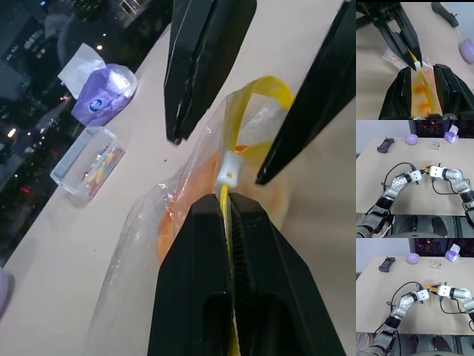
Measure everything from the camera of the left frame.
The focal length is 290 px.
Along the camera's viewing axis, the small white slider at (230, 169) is 10.0 cm out.
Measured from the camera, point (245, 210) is 8.2 cm away.
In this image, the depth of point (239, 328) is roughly 6.5 cm.
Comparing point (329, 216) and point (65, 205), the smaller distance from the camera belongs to point (329, 216).
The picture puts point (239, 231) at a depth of 7.4 cm.
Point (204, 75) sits 8.9 cm from the camera.
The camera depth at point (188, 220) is 8.0 cm.
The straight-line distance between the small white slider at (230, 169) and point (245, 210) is 2.2 cm.
